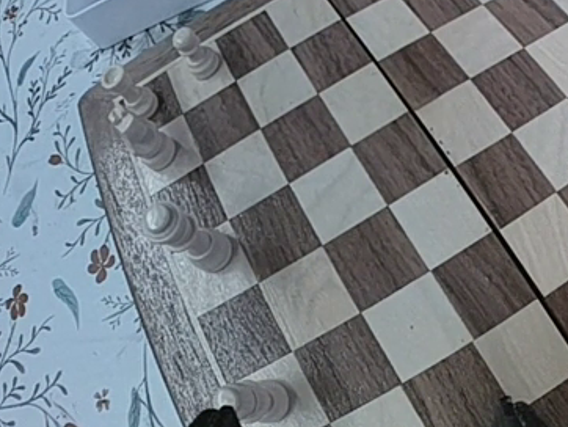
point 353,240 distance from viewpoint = 8 in
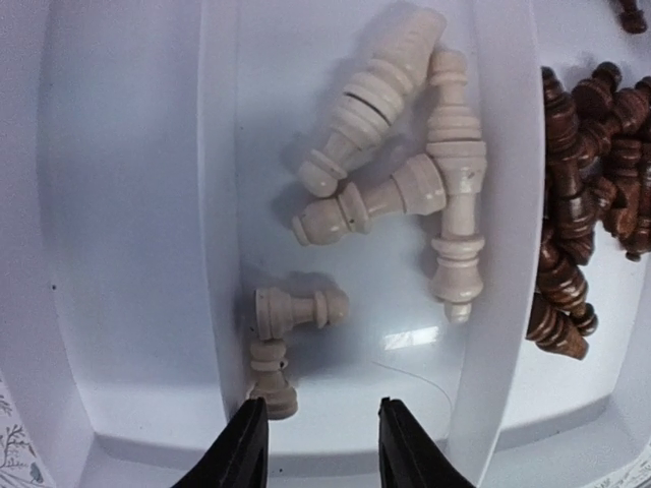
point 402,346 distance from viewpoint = 4 in
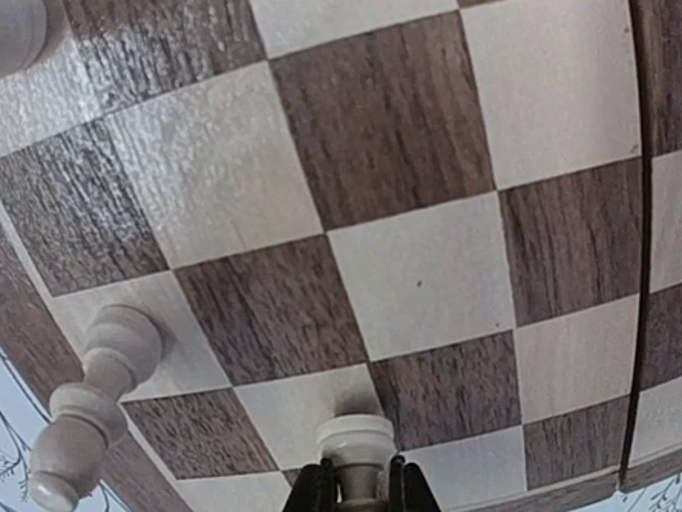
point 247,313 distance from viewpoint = 4 in
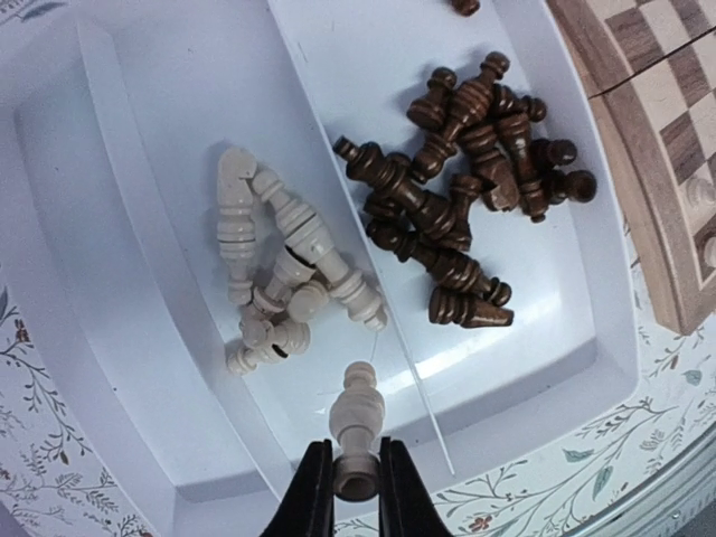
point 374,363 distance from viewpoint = 7 in
